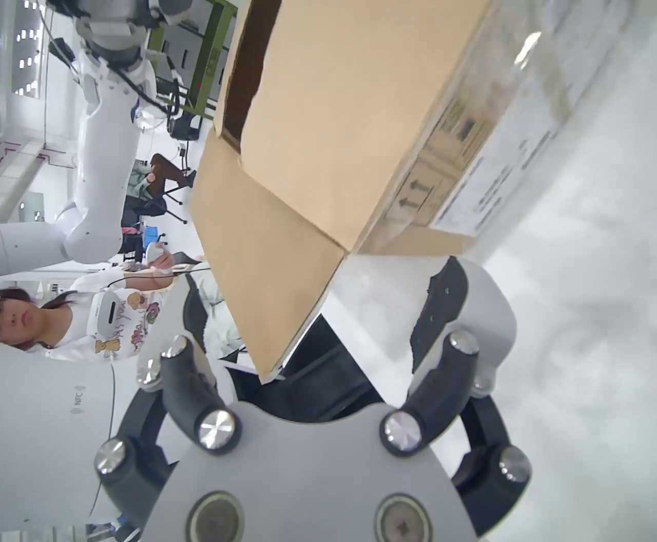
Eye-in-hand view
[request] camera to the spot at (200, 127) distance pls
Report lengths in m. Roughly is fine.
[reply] Its depth is about 3.06 metres.
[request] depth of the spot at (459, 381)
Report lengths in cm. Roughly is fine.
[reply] I'd estimate 6 centimetres.
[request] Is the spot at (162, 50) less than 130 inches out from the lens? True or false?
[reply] True.
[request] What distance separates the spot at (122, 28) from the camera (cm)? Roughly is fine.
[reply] Approximately 24 centimetres.
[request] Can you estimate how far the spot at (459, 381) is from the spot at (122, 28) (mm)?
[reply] They're about 412 millimetres apart.
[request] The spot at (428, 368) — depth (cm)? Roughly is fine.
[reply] 7 centimetres or so.
